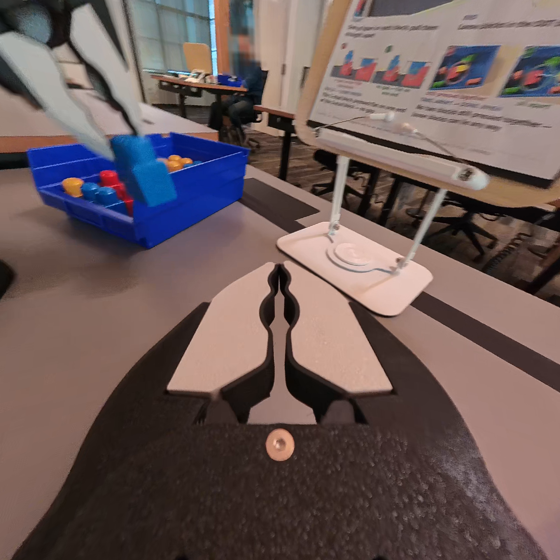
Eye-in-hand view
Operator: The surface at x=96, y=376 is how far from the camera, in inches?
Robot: Approximately 8.2 in
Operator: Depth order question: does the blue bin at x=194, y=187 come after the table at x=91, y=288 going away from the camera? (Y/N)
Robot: Y
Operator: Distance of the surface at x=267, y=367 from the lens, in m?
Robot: Approximately 0.070 m
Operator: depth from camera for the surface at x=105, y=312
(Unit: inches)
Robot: Approximately 10.3 in
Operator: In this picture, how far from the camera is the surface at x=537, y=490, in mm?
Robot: Approximately 177 mm
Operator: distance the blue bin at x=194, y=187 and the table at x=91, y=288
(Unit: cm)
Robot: Approximately 20.9 cm
